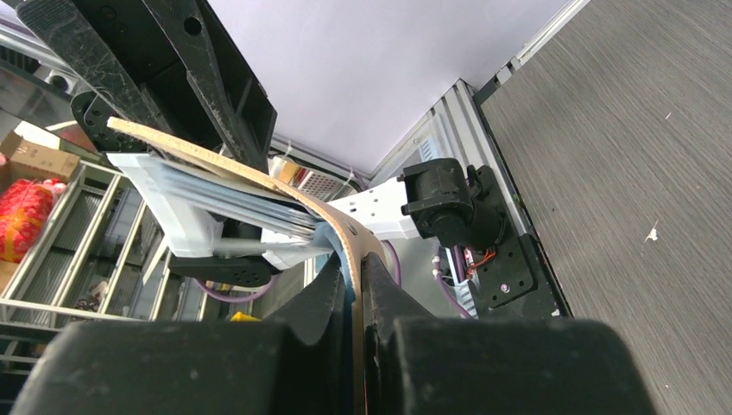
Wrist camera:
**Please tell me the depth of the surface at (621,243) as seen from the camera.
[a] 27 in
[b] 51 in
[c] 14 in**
c

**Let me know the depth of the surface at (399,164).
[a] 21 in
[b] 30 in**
b

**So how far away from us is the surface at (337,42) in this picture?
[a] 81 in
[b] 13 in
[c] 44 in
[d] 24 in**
d

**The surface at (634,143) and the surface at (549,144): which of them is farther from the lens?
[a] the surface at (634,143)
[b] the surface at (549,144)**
b

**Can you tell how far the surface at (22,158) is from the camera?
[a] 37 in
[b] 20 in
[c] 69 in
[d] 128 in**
d

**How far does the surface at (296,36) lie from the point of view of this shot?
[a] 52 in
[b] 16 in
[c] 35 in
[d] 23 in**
d

